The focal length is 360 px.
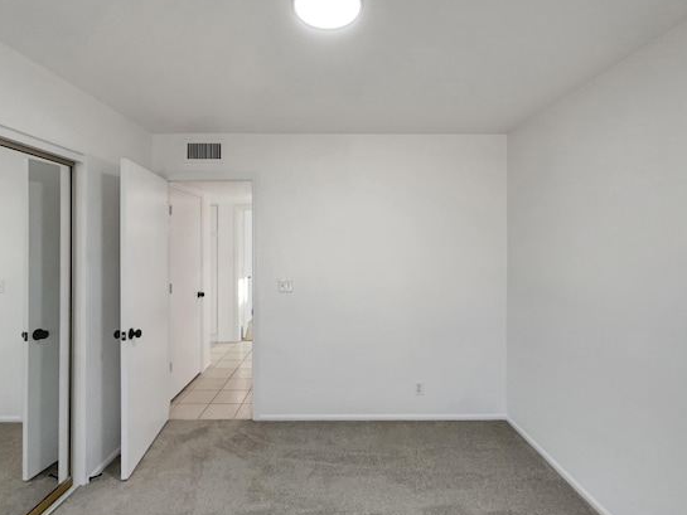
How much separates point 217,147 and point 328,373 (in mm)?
2148

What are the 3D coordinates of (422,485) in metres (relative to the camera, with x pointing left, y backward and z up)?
(-0.49, -2.20, -1.41)

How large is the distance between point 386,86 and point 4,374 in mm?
2550

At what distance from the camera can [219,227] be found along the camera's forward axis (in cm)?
585

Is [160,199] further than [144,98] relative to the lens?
Yes

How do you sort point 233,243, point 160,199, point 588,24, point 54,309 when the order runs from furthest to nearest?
point 233,243 → point 160,199 → point 54,309 → point 588,24

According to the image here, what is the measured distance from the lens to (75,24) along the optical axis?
1.56 metres

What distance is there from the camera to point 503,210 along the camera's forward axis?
3.12 meters

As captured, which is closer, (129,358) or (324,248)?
(129,358)

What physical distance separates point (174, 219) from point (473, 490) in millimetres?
3270

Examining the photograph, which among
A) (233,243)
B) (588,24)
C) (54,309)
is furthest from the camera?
(233,243)

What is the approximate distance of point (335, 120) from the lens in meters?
2.75

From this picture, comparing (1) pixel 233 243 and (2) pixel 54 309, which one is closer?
(2) pixel 54 309

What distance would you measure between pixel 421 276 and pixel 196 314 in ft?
8.47

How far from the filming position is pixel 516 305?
295cm

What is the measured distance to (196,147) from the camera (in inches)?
120

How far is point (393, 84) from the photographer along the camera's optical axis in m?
2.16

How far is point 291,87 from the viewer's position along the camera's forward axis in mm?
2190

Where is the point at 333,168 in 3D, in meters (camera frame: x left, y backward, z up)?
(0.09, -3.07, 0.76)

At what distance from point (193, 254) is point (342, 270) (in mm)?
1888

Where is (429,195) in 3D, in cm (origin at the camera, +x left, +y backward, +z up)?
(-73, -310, 52)

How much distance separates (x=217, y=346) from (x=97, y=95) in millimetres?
4143

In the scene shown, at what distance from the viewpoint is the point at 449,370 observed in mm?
3096
